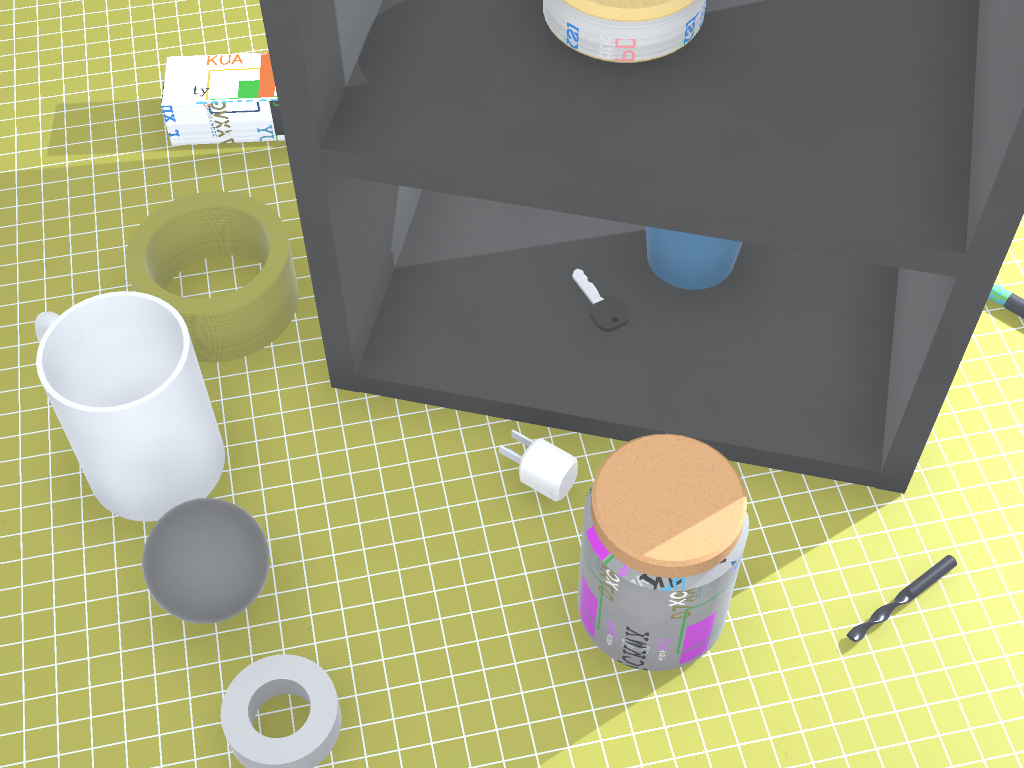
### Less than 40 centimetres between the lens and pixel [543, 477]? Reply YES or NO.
NO

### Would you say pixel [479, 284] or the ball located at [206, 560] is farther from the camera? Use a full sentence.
Ranking pixel [479, 284] and the ball located at [206, 560] by depth, the farther comes out as pixel [479, 284].

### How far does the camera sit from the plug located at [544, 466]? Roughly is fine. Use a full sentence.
The plug located at [544, 466] sits 79 centimetres from the camera.

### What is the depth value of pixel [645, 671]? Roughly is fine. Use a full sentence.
From the lens, pixel [645, 671] is about 75 centimetres away.

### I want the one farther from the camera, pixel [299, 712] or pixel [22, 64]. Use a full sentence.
Comparing pixel [299, 712] with pixel [22, 64], the object at greater depth is pixel [22, 64].

